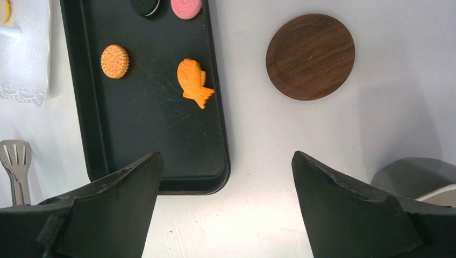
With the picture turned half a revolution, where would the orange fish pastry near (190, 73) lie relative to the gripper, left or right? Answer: right
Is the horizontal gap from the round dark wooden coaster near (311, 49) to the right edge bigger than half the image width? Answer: no
